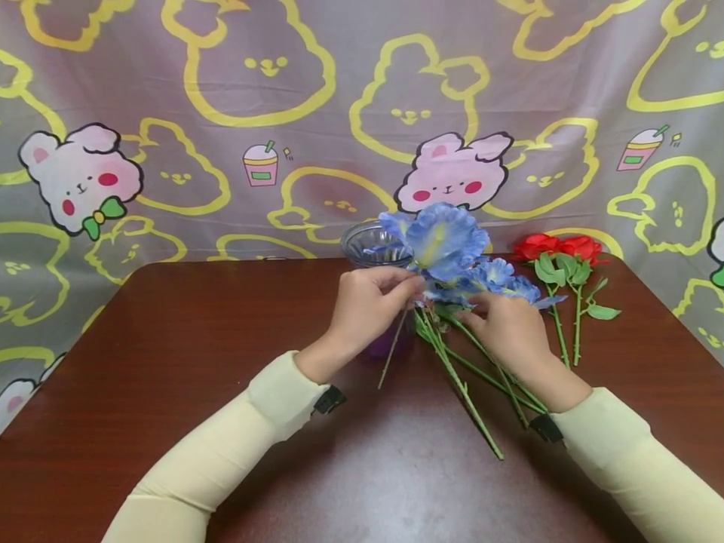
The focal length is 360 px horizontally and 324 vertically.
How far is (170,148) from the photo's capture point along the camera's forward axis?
564mm

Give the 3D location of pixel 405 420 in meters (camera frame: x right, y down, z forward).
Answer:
(0.057, 0.217, 0.466)

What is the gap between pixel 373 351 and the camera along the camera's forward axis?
559 millimetres

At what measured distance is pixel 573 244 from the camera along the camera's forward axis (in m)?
0.680

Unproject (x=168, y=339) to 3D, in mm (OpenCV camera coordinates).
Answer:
(-322, 126, 589)

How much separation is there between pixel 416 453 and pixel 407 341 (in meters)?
0.190

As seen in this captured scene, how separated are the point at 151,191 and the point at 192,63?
0.274m

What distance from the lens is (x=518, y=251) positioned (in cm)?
70.5

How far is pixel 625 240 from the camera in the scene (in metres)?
0.698

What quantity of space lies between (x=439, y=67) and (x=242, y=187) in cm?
36.1

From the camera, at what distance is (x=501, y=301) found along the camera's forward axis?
16.23 inches

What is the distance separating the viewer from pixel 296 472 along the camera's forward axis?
1.385 ft

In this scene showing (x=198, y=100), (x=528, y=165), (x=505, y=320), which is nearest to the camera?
(x=505, y=320)

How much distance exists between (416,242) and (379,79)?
28.0cm

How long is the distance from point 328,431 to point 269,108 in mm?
501

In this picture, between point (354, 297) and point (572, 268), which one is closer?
point (354, 297)

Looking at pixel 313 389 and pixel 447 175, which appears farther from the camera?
pixel 447 175

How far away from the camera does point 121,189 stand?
629 millimetres

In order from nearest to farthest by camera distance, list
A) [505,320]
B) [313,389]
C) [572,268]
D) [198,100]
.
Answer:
[313,389] → [505,320] → [198,100] → [572,268]

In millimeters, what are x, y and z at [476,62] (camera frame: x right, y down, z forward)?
(154, -311, 479)

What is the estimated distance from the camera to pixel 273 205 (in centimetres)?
63.2

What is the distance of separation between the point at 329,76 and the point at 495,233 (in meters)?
0.441

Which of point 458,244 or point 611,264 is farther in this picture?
point 611,264
